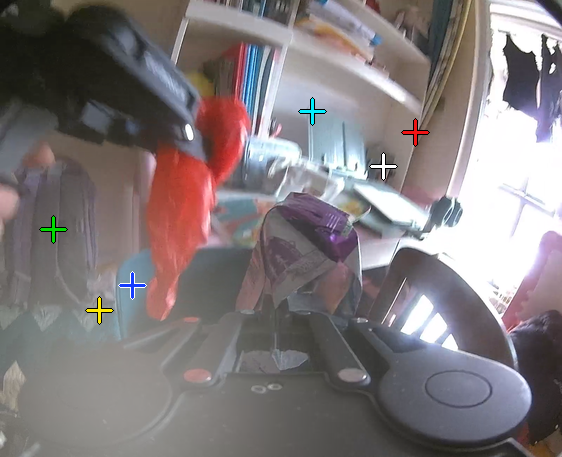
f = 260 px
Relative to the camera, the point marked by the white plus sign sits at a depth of 1125 millimetres.
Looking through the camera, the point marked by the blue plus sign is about 243 millimetres away.
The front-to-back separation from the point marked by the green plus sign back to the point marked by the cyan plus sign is 318 millimetres.
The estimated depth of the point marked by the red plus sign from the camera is 1048 millimetres.
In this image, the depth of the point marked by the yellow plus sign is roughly 583 millimetres.
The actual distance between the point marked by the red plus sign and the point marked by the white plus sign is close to 243 millimetres.
